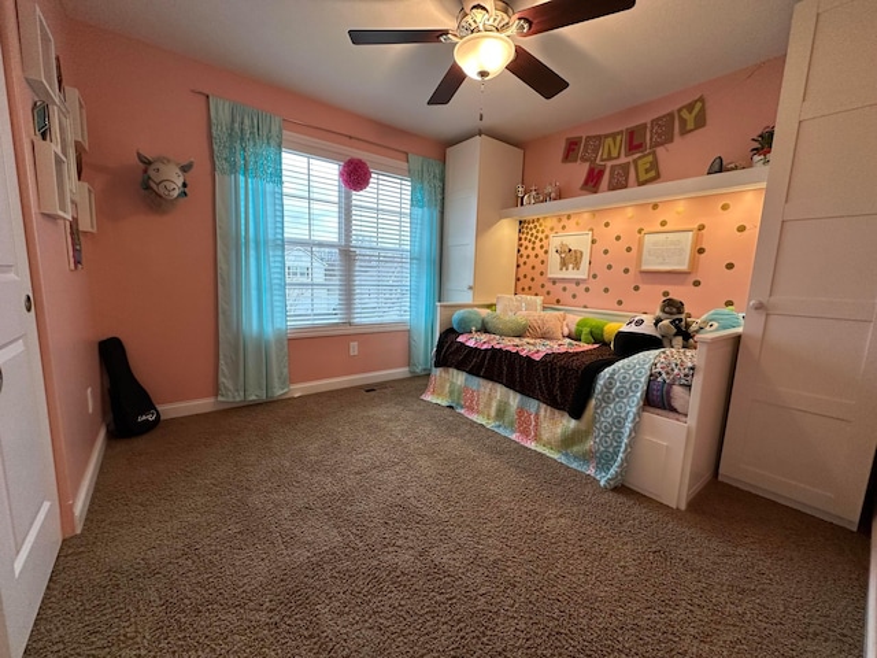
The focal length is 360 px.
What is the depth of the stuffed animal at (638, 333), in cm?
224.6
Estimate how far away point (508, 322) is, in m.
2.92
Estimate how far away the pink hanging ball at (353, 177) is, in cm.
292.8
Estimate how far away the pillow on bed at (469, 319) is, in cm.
300.4
